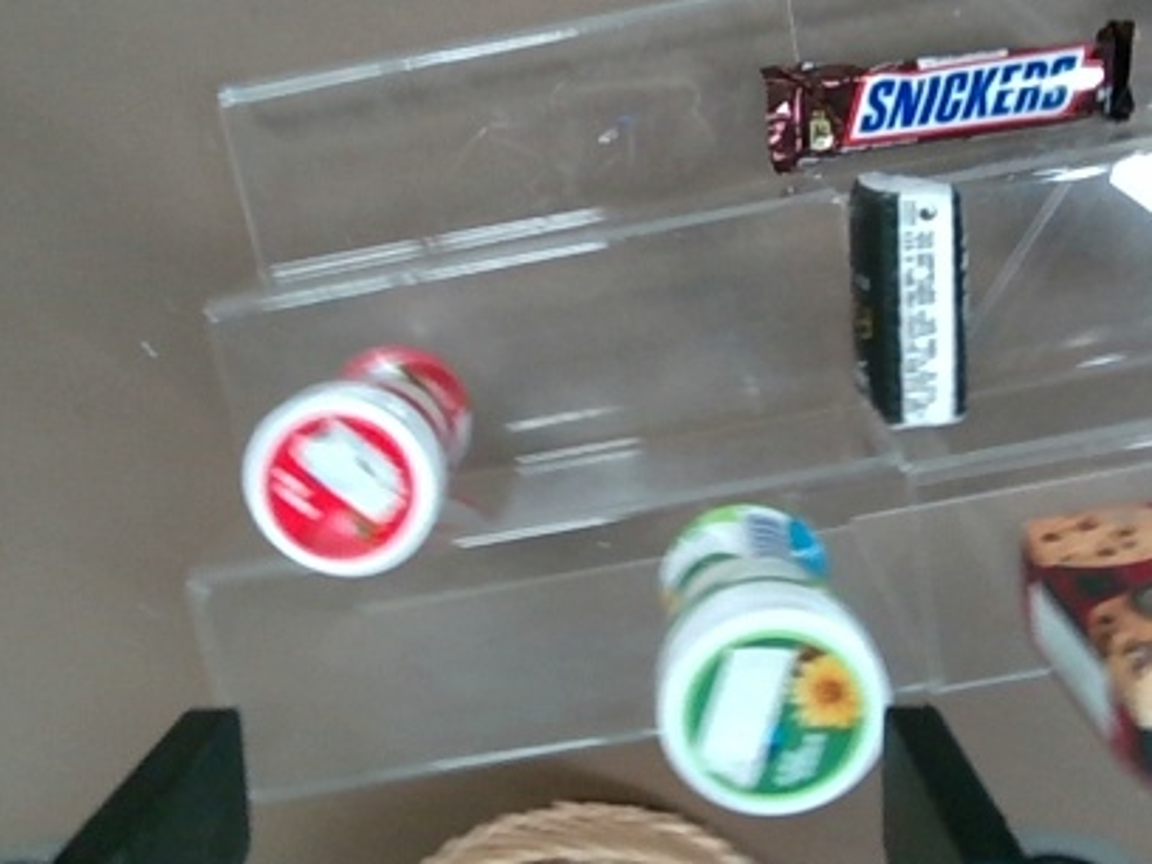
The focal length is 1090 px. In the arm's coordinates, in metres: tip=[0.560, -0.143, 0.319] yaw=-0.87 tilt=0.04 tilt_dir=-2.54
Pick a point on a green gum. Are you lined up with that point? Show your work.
Green gum: at (769, 684)
Going straight down, the gripper lands at: (621, 340)
Offset right in the image ≈ 0.039 m
Offset up in the image ≈ -0.045 m
Image right, in the arm's axes = (cos(yaw), sin(yaw)) = (cos(-0.87), sin(-0.87)) = (0.645, -0.764)
Image up, in the arm's axes = (-sin(yaw), cos(yaw)) = (0.764, 0.645)
Move = offset right × image right + offset up × image up = 0.039 × (0.645, -0.764) + (-0.045) × (0.764, 0.645) = (-0.009, -0.059) m
Goal = tip + move = (0.560, -0.143) + (-0.009, -0.059) = (0.551, -0.202) m
Distance to move = √((-0.009)² + (-0.059)²) = 0.060 m
Lined up (within 0.02 m)? 0.060 ≥ 0.02, so no
